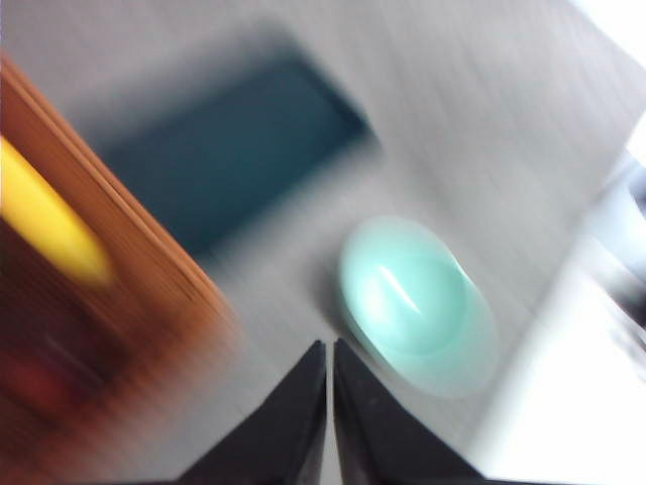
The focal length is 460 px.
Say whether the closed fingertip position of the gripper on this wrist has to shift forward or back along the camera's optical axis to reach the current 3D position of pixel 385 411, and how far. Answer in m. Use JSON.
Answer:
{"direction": "back", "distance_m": 0.039}

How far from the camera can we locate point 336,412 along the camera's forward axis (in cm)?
11.8

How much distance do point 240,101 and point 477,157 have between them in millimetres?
311

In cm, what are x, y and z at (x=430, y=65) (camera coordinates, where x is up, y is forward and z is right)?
(26.1, 67.5, 14.6)

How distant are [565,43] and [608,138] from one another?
0.22 metres

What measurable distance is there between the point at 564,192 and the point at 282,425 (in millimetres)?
631

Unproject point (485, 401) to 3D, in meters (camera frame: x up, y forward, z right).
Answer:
(-0.148, 0.431, 0.144)

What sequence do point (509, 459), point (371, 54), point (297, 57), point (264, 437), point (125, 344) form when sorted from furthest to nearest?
1. point (371, 54)
2. point (297, 57)
3. point (509, 459)
4. point (125, 344)
5. point (264, 437)

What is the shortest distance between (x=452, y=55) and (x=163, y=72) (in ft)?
1.40

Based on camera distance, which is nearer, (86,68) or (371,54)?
(86,68)

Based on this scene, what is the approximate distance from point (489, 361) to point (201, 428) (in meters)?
0.28

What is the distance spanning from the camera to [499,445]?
1.355 ft

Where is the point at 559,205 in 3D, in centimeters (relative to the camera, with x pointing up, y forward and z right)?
(4.9, 59.8, 29.7)

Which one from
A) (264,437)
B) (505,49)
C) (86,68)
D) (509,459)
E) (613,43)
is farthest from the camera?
(613,43)

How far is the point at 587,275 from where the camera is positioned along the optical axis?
0.55 meters

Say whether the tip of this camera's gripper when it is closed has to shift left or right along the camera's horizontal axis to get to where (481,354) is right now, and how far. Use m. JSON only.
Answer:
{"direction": "right", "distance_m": 0.149}

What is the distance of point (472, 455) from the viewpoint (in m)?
0.40

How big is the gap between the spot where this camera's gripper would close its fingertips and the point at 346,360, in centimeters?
1.5

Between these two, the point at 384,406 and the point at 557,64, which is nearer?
the point at 384,406

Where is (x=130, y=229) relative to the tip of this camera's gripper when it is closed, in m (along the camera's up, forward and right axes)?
(0.040, 0.243, -0.160)

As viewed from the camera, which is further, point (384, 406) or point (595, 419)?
point (595, 419)

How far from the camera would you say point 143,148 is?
18.46 inches

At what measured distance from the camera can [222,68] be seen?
1.824 feet

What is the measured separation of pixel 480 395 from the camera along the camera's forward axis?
1.421ft

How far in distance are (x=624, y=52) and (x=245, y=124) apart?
76.5 centimetres

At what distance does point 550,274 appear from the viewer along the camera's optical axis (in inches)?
21.00

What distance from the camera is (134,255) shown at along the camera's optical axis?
37.4 centimetres
